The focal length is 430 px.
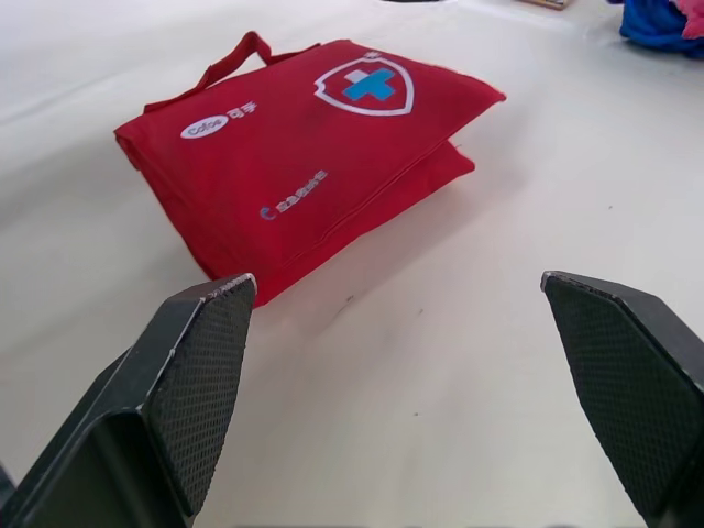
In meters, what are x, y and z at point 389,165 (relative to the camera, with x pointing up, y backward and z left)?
(0.053, -0.228, -0.020)

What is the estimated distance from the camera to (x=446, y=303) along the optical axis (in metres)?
0.22

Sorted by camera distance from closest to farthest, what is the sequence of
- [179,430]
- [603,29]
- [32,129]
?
[179,430] → [32,129] → [603,29]

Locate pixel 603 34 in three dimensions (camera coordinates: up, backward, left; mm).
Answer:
(246, -451, -268)

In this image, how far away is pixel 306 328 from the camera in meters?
0.22

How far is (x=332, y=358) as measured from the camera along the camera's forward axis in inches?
8.10

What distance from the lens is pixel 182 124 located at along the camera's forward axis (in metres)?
0.25

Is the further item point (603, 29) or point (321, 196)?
point (603, 29)

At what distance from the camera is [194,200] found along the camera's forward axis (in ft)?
0.73

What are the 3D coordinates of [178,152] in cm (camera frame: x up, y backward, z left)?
(6.3, -24.0, 9.9)

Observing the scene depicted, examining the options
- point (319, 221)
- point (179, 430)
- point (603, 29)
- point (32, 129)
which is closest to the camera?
point (179, 430)

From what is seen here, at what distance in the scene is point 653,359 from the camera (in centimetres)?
6.4

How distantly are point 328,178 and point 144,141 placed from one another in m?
0.11

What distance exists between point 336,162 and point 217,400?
17.5 centimetres

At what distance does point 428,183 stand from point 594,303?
19.6 cm

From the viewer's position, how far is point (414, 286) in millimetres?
232

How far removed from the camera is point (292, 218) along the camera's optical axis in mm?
213

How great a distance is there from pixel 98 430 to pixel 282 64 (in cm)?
28.7

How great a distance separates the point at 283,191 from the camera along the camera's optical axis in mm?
222

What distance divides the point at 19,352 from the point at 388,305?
18.9 centimetres

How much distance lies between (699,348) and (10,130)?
436 mm

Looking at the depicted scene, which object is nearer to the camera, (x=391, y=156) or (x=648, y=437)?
(x=648, y=437)
